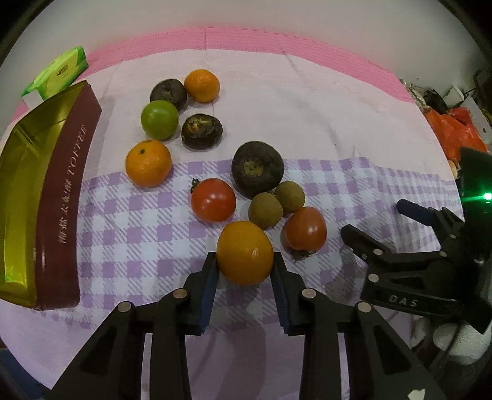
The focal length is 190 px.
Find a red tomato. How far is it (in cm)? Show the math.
Pixel: (212, 198)
Opposite edges: (191, 200), (236, 200)
Apparent size = 236 − 191 = 45 px
Actual size ≈ 3.1 cm
Depth = focal length × actual size ÷ apparent size = 190 × 3.1 ÷ 45 = 13.1 cm
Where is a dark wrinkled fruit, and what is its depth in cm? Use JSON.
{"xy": [171, 90], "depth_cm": 15.3}
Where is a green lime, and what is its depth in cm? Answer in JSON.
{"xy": [159, 118], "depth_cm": 13.5}
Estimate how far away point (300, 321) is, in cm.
6.4
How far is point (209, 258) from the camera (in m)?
0.11
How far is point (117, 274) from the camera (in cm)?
11.6
